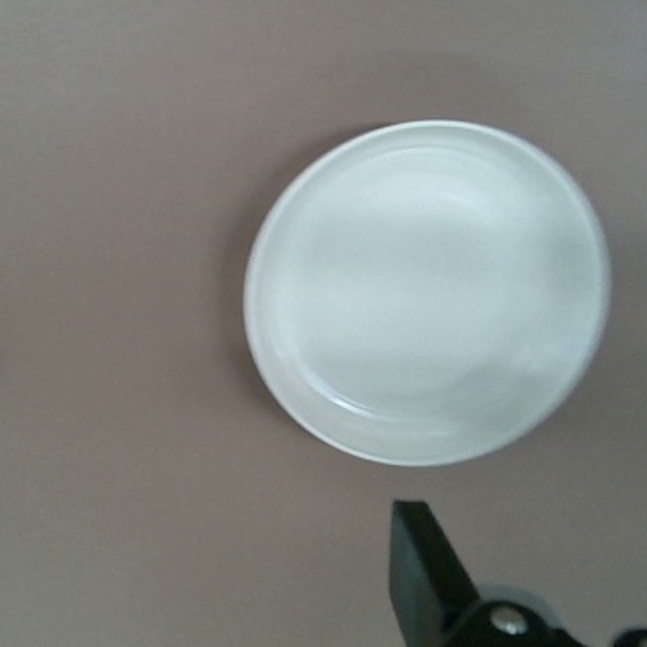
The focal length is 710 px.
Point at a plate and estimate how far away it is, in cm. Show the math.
Location: (427, 304)
Edge pixels: (245, 293), (607, 293)
Apparent span = 607 − 245 = 362 px
Real span ≈ 20.0 cm
Distance = focal length × real span / apparent span = 710 × 20.0 / 362 = 39.2 cm
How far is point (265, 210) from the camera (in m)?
0.407
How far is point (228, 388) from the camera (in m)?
0.432
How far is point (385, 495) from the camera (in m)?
0.447
